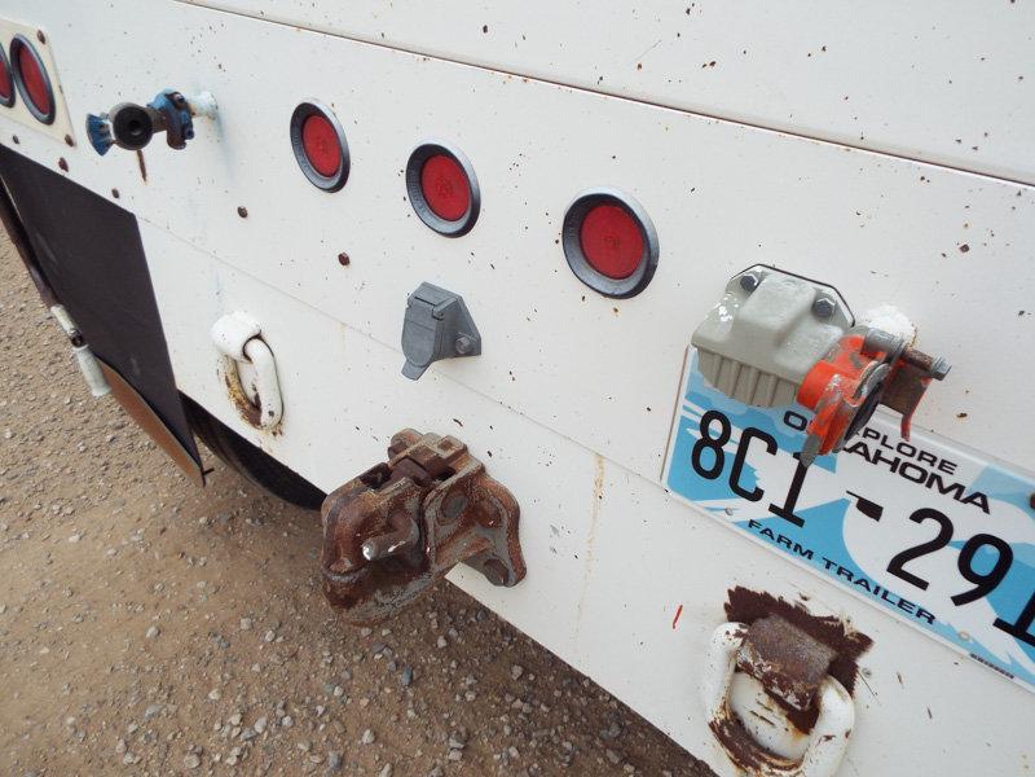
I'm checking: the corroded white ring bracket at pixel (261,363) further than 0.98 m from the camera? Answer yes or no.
Yes.
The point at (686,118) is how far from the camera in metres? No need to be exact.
Approximately 1.0 m.
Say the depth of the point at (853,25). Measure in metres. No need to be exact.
Approximately 0.9 m.
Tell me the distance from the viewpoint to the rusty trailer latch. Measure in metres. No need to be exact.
Approximately 1.4 m.
